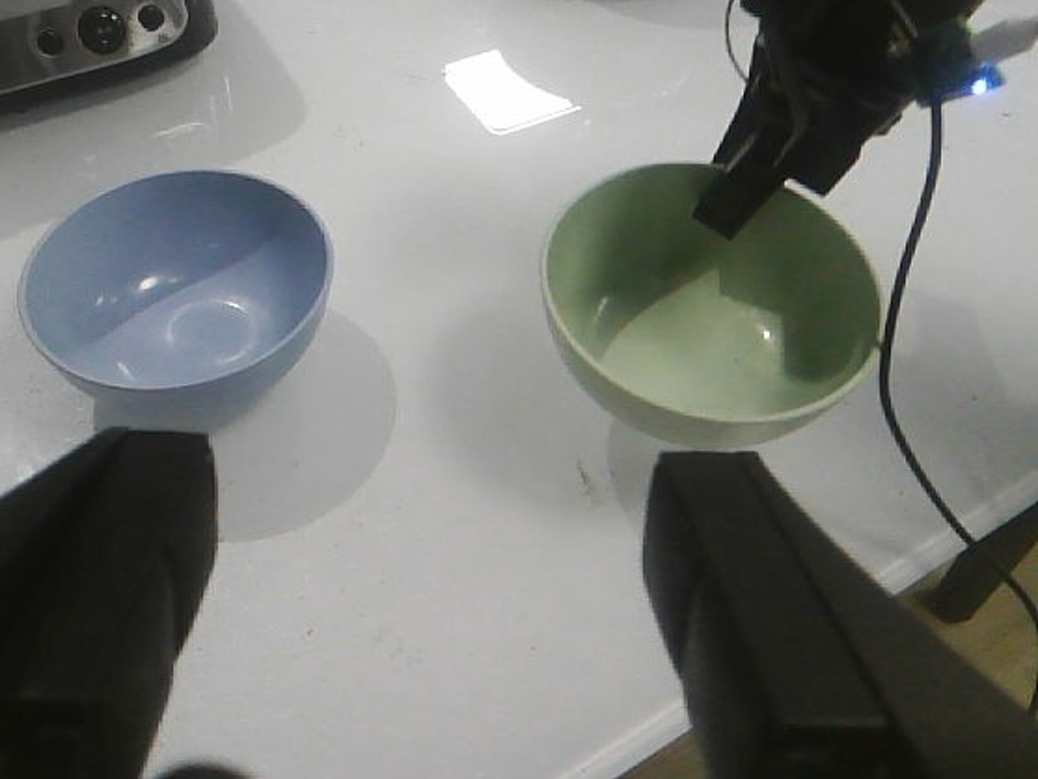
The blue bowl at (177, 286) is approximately 13 cm in width.
